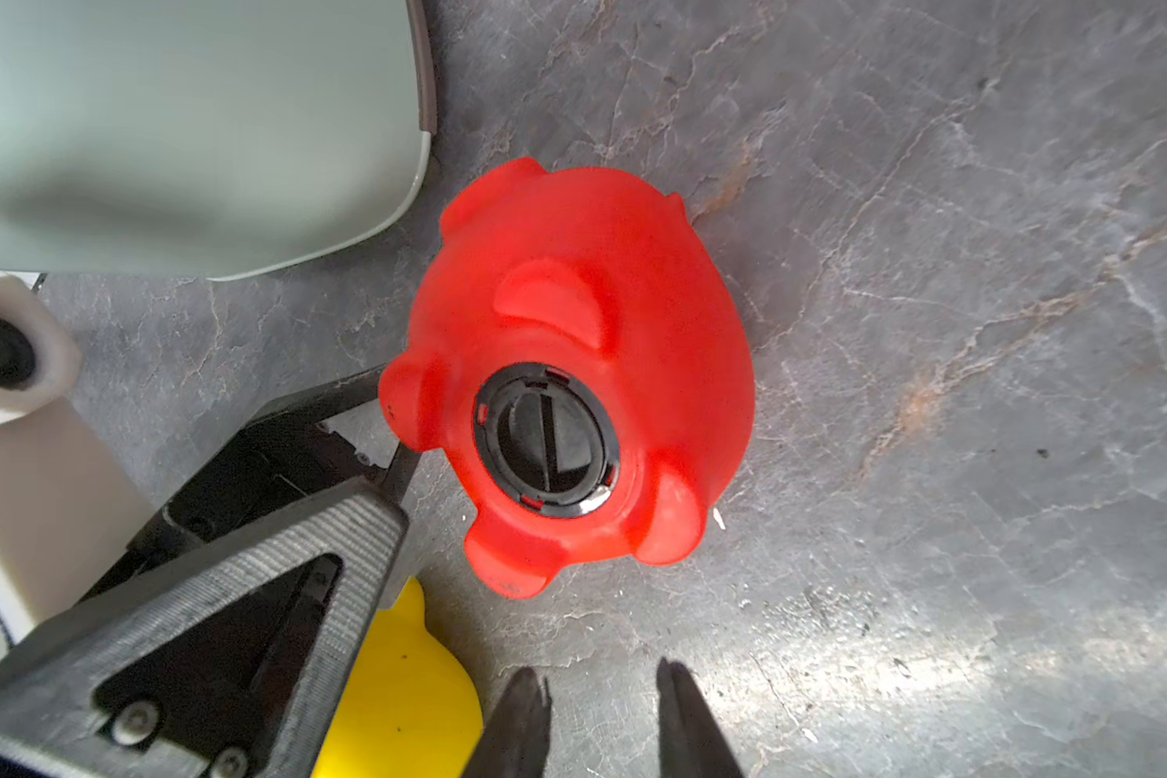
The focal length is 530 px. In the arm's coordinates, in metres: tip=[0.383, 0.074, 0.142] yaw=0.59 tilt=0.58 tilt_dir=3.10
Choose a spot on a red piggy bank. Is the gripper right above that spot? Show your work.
Red piggy bank: at (575, 377)
Going straight down, the gripper lands at: (757, 483)
Offset right in the image: about -0.026 m
Offset up in the image: about 0.047 m
Image right, in the arm's axes = (cos(yaw), sin(yaw)) = (cos(0.59), sin(0.59)) = (0.831, 0.556)
Image up, in the arm's axes = (-sin(yaw), cos(yaw)) = (-0.556, 0.831)
Move = offset right * image right + offset up * image up = -0.026 * (0.831, 0.556) + 0.047 * (-0.556, 0.831) = (-0.048, 0.025) m
Target = tip + move = (0.383, 0.074) + (-0.048, 0.025) = (0.335, 0.099) m
Length of the move = sqrt((-0.048)^2 + 0.025^2) = 0.054 m
Lined up (within 0.02 m)? 0.054 >= 0.02, so no
